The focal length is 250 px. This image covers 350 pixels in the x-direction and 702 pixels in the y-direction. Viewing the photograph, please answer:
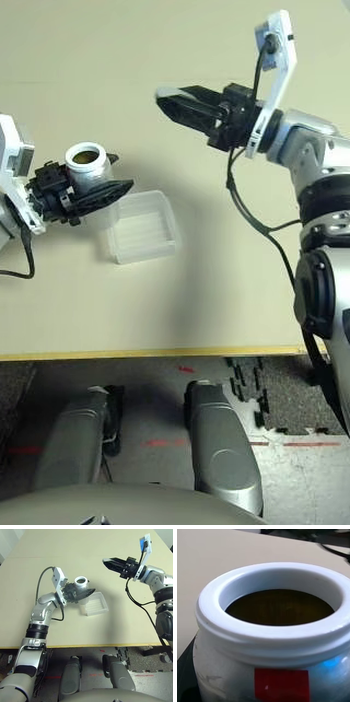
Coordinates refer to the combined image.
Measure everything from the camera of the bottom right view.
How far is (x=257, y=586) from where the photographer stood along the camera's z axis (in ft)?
0.335

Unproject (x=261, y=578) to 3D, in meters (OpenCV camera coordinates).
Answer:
(-0.001, -0.015, 0.101)

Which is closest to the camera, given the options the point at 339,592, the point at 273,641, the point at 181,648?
the point at 273,641

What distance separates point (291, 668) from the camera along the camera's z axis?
0.229 ft

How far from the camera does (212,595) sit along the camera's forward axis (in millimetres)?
84

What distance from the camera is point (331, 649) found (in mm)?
69

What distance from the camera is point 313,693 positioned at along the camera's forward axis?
7.1 centimetres

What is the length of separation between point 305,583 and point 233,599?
3.0 cm

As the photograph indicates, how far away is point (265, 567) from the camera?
9.9 centimetres

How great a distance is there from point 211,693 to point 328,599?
0.056 metres

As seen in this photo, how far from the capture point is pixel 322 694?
0.072 meters

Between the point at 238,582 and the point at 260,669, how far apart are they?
0.040 metres

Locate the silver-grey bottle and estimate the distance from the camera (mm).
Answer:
(223, 675), 73 mm

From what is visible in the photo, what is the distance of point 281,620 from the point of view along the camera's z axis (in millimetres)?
107

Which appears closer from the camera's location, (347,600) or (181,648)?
(347,600)

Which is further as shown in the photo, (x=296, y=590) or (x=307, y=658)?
(x=296, y=590)

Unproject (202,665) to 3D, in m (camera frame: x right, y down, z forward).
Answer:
(-0.019, 0.016, 0.078)
